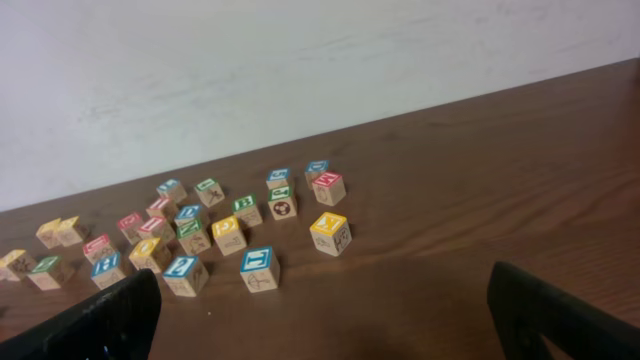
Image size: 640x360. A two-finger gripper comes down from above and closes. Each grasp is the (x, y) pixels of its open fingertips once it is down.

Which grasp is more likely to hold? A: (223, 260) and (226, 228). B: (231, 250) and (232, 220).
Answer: A

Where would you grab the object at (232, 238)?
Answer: [[212, 249], [253, 231]]

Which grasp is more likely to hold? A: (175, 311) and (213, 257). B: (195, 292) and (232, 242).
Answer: A

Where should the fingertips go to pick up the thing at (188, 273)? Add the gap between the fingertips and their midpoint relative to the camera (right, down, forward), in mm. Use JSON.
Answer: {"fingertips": [[162, 299], [218, 263]], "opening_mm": 65, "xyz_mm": [-135, 111, 349]}

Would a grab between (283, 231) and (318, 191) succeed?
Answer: No

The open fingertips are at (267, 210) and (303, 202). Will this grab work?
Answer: Yes

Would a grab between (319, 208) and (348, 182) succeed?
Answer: Yes

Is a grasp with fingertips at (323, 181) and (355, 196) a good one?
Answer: No

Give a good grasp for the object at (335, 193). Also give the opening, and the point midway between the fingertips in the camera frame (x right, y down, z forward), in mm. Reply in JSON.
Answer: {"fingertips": [[311, 197], [349, 190]], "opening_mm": 51, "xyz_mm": [18, 20, 425]}

